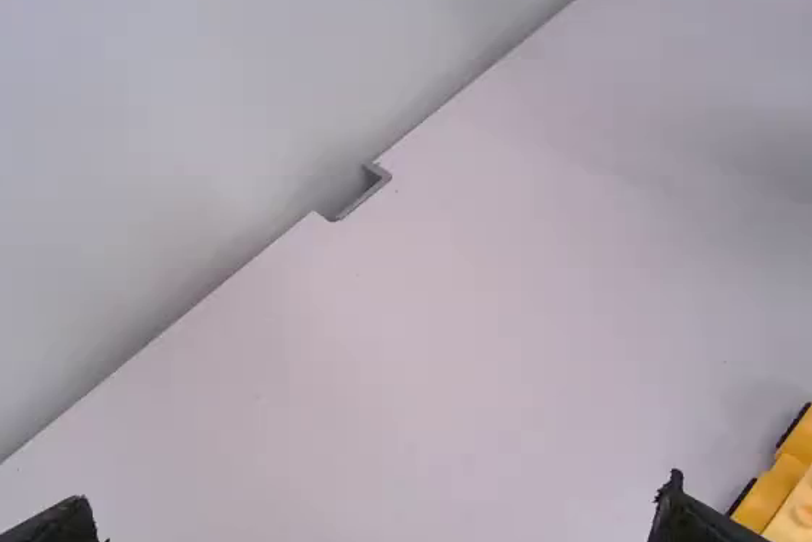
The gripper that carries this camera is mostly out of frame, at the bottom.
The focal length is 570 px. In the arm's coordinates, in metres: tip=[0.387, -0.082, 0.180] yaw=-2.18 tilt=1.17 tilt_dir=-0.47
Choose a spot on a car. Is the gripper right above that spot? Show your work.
Car: pixel (770, 513)
Spot straight below the gripper: below the picture
Error right in the picture ≈ 0.113 m
Error up in the picture ≈ 0.051 m
Picture right, in the arm's axes = (cos(yaw), sin(yaw)) = (cos(-2.18), sin(-2.18)) = (-0.572, -0.820)
Picture up, in the arm's axes = (-sin(yaw), cos(yaw)) = (0.820, -0.572)
Move = error right · picture right + error up · picture up = 0.113 · (-0.572, -0.820) + 0.051 · (0.820, -0.572) = (-0.023, -0.122) m
Target = tip + move = (0.387, -0.082) + (-0.023, -0.122) = (0.364, -0.204) m
Distance to move = √((-0.023)² + (-0.122)²) = 0.124 m
Lined up (within 0.02 m)? 0.124 ≥ 0.02, so no
